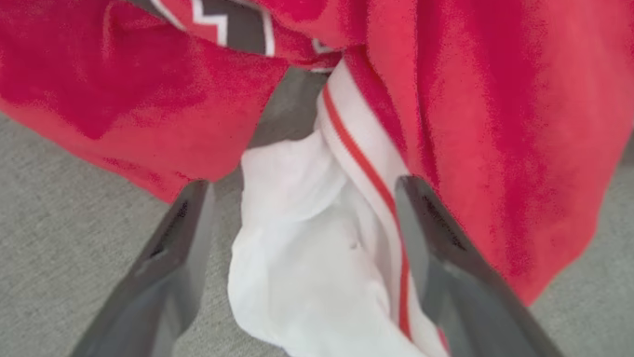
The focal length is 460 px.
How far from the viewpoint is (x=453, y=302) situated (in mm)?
78

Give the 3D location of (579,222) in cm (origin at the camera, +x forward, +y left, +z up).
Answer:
(12.3, -7.0, -1.1)

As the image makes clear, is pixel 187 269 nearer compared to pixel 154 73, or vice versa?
pixel 187 269

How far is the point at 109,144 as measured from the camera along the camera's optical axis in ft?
0.48

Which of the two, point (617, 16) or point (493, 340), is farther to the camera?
point (617, 16)

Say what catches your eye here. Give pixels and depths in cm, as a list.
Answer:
- white sleeve [312, 266]: 16.0 cm

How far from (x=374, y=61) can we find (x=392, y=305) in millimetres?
77

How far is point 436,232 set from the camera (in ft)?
0.29

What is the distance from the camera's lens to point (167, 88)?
0.497 ft

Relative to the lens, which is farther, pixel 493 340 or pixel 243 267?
pixel 243 267

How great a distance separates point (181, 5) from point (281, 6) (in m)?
0.03

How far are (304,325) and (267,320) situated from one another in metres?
0.02

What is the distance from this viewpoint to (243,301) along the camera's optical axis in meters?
0.18

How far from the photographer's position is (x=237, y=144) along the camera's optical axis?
16.0cm

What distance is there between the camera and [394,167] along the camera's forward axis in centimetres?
14.2

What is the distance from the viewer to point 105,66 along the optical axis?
0.15 meters

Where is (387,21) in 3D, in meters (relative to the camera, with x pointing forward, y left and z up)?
(0.117, -0.019, 0.041)

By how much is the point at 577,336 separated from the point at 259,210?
0.523 ft
